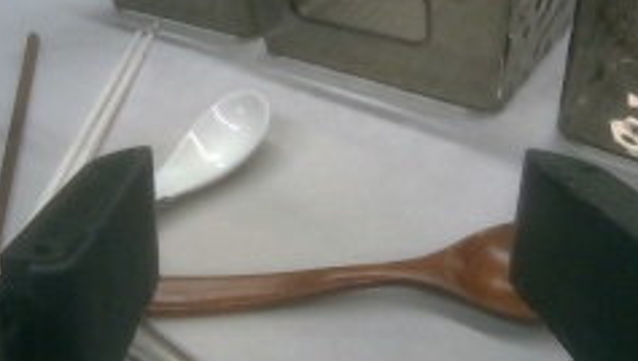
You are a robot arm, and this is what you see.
farther from camera: the point at (x=173, y=233) than the point at (x=63, y=289)? True or false? Answer: True
how far the point at (x=329, y=273) from the point at (x=337, y=354) Answer: They're about 2.8cm apart.
From where this photo was taken, how far away is the point at (x=294, y=246)? Answer: I'd estimate 24.1cm.
Distance, the point at (x=173, y=233) to the point at (x=520, y=119)? Answer: Estimated: 16.8cm.
Depth to the point at (x=520, y=119), please. Answer: 27.9cm or so.
Distance of the point at (x=329, y=273) from camera < 50cm? True or false? Answer: True
The point at (x=337, y=354) is how far from the camera? Answer: 20.3cm, roughly.
Please give distance of the point at (x=63, y=289) from the point at (x=394, y=316). Answer: Around 16.0cm.
